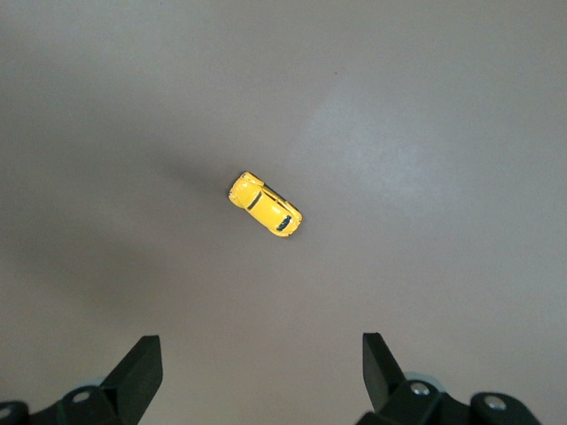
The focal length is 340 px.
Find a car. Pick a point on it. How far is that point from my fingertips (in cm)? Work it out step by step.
Where the fingertips would meet: at (263, 338), depth ≈ 16.4 cm
Car: at (266, 205), depth ≈ 44.3 cm
Ahead = object depth − fingertip depth = 44.3 − 16.4 = 27.9 cm
Right of the fingertips ≈ -1.4 cm
Down from the fingertips ≈ -7.0 cm
Total distance = √(ahead² + right² + down²) = √(27.9² + (-1.4)² + (-7.0)²) = 28.8 cm
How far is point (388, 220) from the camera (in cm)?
47.7
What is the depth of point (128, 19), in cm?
44.7
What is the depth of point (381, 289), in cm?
49.5
